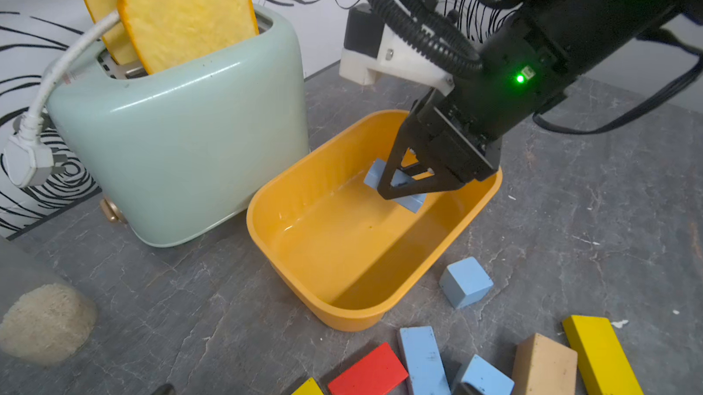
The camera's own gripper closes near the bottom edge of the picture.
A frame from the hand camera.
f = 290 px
### If the gripper moves 8.2 centimeters in the direction it points, is it still short of the light-blue cube at <466, 282>, or not? (yes/no)
yes

### What's the approach distance from the fingertips to the glossy yellow plastic tub at <350, 250>? Give it in centimeters.
20.8 centimeters

### How far past the fingertips, in the pointing direction, is the blue brick at <428, 388>? Give it in centimeters.
8.7 centimeters

### sideways offset the glossy yellow plastic tub at <350, 250> vs gripper
Give it in centimeters.
3.8 centimeters to the right

### how far left or right do the fingers have to go to be in line with the blue brick at <428, 388>
Give it in centimeters.
8.9 centimeters to the right

### Which direction and how far sideways to align the fingertips with the light-blue cube at <466, 282>? Give it in centimeters.
13.5 centimeters to the right

